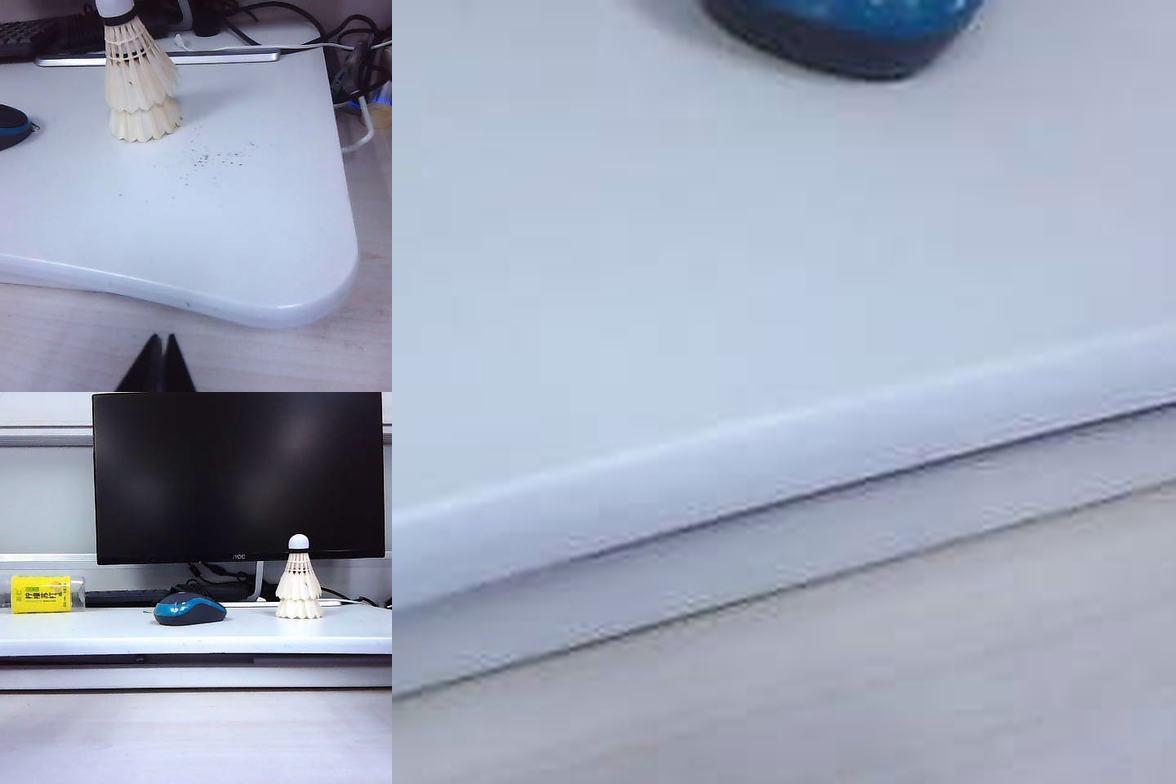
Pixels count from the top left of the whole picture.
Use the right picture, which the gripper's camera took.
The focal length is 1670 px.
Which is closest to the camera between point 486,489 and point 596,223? point 486,489
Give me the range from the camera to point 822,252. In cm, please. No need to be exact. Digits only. 27
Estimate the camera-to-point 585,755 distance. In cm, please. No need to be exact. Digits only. 25
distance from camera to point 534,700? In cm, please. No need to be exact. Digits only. 26
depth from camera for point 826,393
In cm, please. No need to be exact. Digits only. 24
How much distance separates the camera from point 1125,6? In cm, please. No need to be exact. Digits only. 36
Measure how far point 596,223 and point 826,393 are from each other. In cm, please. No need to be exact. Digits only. 5
